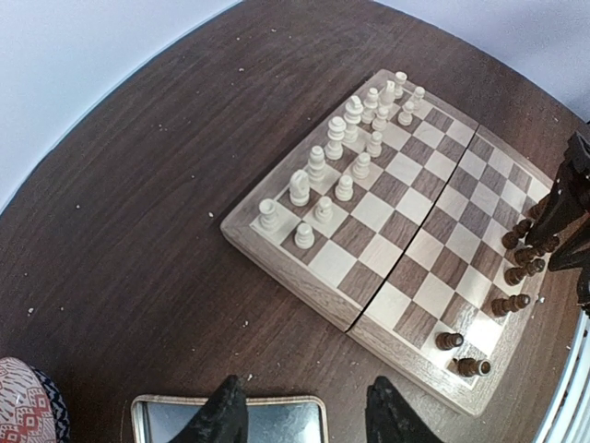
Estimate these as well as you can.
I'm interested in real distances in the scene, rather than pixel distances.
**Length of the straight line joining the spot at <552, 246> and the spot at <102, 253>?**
43.9 cm

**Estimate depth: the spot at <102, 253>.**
28.5 cm

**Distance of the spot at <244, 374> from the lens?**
24.4 cm

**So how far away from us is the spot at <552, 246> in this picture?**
21.2 cm

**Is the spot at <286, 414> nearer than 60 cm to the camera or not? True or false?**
true

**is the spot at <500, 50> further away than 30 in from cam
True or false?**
false

